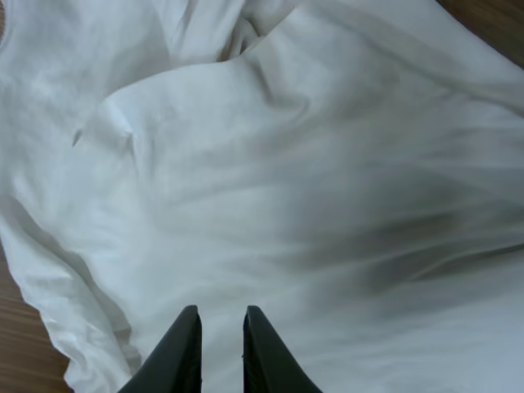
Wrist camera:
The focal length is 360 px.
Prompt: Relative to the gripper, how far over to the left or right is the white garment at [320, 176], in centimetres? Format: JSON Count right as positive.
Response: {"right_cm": 6.0}

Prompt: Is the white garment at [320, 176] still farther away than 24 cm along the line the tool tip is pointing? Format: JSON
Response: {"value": false}

